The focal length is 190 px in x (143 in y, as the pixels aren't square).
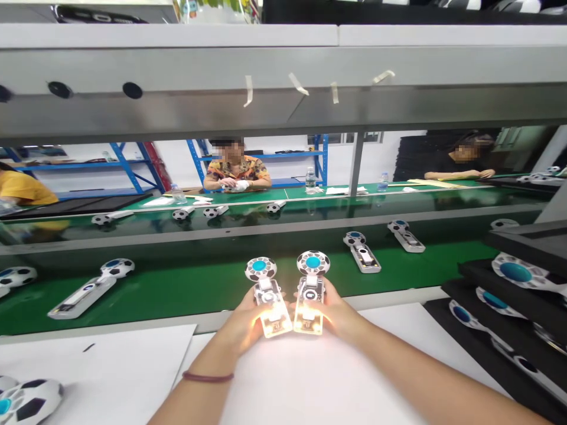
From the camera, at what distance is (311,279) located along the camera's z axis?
349 mm

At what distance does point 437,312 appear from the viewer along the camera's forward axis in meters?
0.316

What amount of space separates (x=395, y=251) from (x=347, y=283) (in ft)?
0.719

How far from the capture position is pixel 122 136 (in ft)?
5.568

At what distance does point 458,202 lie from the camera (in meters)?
1.813

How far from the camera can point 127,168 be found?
10.330ft

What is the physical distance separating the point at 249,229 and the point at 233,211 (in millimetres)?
454

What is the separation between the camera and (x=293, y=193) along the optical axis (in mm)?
1304

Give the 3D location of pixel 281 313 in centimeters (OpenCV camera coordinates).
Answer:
(-0.3, 22.8, 31.5)

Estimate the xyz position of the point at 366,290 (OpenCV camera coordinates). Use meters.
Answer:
(0.188, 0.236, 0.410)

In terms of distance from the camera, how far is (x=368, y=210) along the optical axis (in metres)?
1.319

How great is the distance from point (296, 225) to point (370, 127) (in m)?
0.784

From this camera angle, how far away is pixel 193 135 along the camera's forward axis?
4.486 ft

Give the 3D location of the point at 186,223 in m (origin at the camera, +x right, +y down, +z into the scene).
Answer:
(-0.472, 0.075, 0.932)

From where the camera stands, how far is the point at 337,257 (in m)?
0.564
